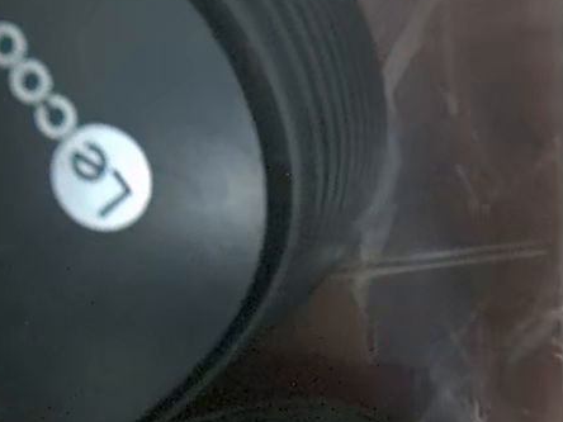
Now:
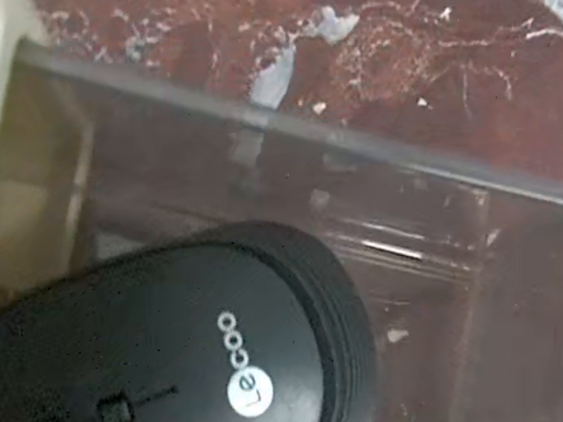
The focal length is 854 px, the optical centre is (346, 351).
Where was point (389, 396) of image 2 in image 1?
[417, 87]
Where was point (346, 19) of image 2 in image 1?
out of view
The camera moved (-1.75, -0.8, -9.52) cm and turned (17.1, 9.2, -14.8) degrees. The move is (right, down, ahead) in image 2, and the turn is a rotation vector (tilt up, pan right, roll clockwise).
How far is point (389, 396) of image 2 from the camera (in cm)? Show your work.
In image 1: (417, 87)
Lens distortion: small, but non-square pixels can throw off triangulation
Depth ≈ 22.6 cm
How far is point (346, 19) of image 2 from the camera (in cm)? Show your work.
In image 1: out of view, so can't triangulate
Depth ≈ 23.0 cm
